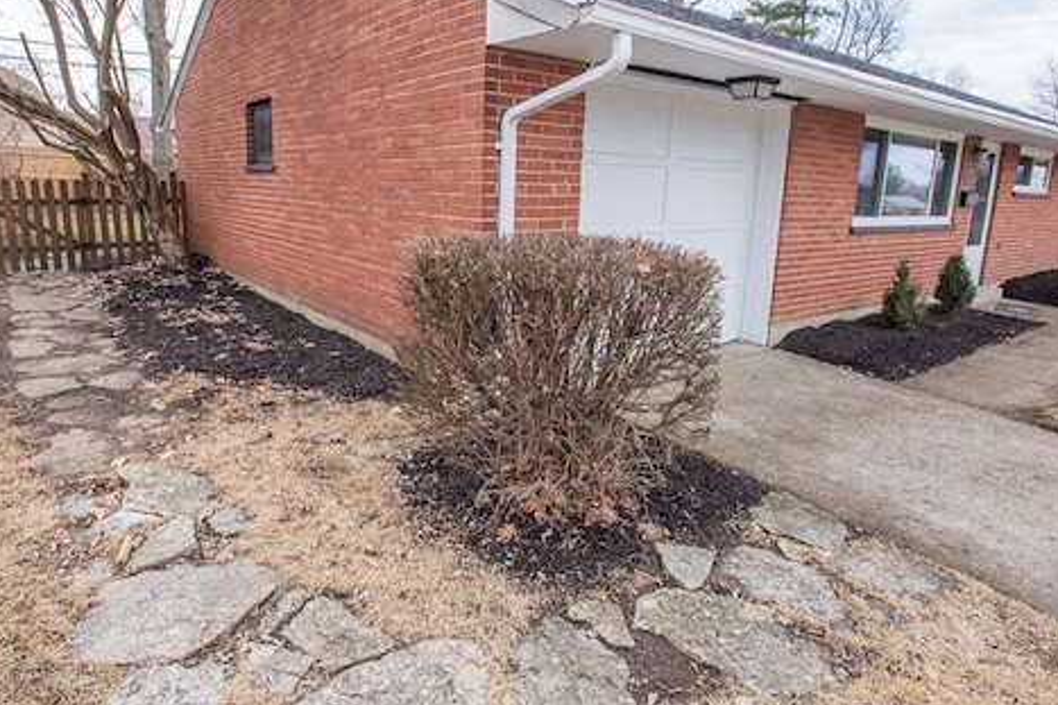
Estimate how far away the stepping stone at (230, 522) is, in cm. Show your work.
Edge pixels: (205, 521), (250, 521)
True size ≈ 20.1 cm
Apparent size = 250 - 205 = 45 px
Focal length ≈ 650 px
Depth = focal length * true size / apparent size = 650 * 20.1 / 45 = 290.3 cm
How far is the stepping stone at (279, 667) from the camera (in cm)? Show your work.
Edge pixels: (246, 662), (312, 662)
True size ≈ 20.9 cm
Apparent size = 312 - 246 = 66 px
Depth = focal length * true size / apparent size = 650 * 20.9 / 66 = 205.8 cm
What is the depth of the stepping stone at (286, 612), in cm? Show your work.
Edge pixels: (257, 636), (304, 589)
True size ≈ 23.5 cm
Apparent size = sqrt((304 - 257)^2 + (636 - 589)^2) = 66 px
Depth = focal length * true size / apparent size = 650 * 23.5 / 66 = 231.4 cm
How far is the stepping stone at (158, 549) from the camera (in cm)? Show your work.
Edge pixels: (125, 566), (198, 542)
True size ≈ 31.6 cm
Apparent size = sqrt((198 - 125)^2 + (566 - 542)^2) = 77 px
Depth = focal length * true size / apparent size = 650 * 31.6 / 77 = 266.8 cm
